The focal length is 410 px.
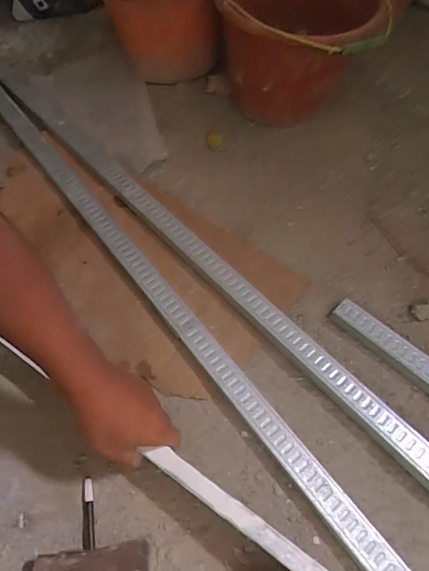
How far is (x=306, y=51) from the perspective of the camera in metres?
0.576

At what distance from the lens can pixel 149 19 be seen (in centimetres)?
70.8

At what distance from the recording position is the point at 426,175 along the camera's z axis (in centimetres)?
68.0

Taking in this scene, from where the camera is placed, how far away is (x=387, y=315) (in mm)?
568

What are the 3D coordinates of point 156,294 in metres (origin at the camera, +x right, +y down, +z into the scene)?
(-0.080, 0.013, 0.566)

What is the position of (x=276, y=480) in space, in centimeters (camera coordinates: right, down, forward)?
(6.9, 22.0, 46.6)

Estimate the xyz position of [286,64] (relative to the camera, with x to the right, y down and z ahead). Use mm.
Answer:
(107, -328, 609)

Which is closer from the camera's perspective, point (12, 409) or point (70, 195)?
point (12, 409)

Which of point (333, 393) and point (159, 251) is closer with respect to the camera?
point (333, 393)

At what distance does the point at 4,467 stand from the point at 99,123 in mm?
602

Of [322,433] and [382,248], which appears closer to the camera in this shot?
[322,433]

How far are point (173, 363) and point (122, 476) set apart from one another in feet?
0.478

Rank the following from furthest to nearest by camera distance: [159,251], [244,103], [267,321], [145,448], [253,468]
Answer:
[244,103], [159,251], [267,321], [253,468], [145,448]

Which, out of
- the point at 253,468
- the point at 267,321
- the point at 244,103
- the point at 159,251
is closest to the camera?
the point at 253,468

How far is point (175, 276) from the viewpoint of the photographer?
23.48 inches

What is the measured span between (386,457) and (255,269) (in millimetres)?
288

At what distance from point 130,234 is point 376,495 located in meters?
0.482

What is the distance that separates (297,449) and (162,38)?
2.359ft

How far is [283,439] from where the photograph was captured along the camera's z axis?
468 millimetres

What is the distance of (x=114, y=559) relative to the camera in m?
0.401

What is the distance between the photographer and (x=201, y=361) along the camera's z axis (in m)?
0.521

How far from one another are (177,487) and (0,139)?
711 millimetres

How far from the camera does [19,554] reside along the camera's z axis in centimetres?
43.3
